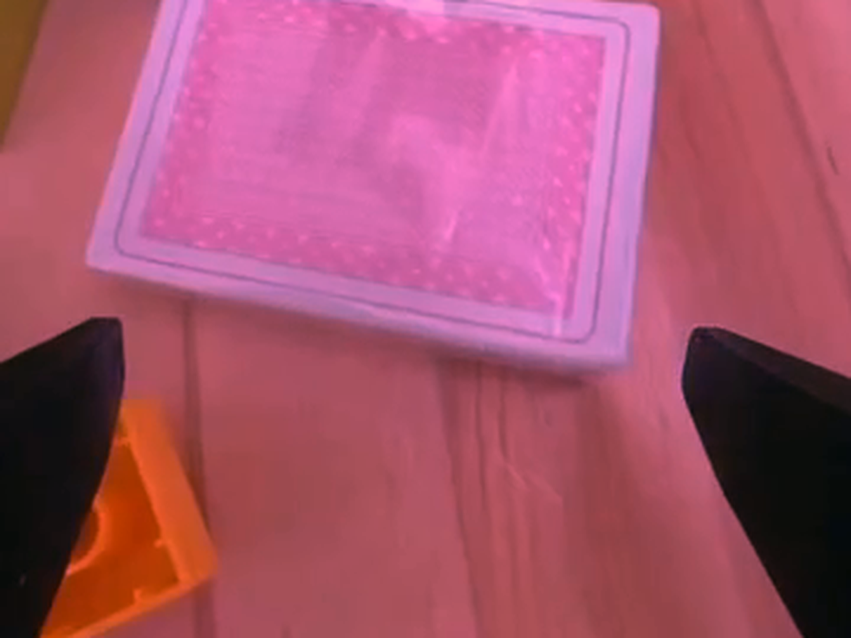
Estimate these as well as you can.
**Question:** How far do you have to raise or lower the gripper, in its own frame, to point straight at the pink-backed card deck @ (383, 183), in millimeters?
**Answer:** Up 16 mm.

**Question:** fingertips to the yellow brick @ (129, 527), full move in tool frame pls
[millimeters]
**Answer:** Left 42 mm; down 31 mm; back 1 mm.

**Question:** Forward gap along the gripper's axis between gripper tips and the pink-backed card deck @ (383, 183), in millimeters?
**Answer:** About 30 mm.

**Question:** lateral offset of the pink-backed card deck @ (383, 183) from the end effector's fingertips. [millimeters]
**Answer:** Left 2 mm.

